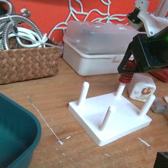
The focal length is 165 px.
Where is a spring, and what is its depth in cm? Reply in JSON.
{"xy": [124, 79], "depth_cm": 38.6}
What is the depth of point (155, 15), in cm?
72.3
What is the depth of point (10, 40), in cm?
41.7
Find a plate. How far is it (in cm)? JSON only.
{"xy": [122, 119], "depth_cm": 35.6}
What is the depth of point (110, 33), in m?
0.470
